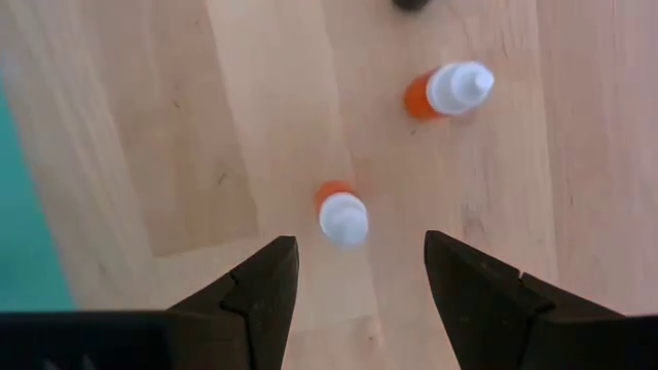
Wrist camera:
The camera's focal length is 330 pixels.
how much farther point (575,258) is than point (82,77):
0.027 meters
point (575,258) to point (13,103) straight line:
0.257 meters
Euclidean distance point (82,77) to point (362,53):
0.114 meters
point (123,197) depth estimate:
0.140 meters
point (123,197) to point (425,189) straight line:
0.131 meters
point (362,53) depth value:
0.141 meters
depth reading for point (13,103):
0.132 meters
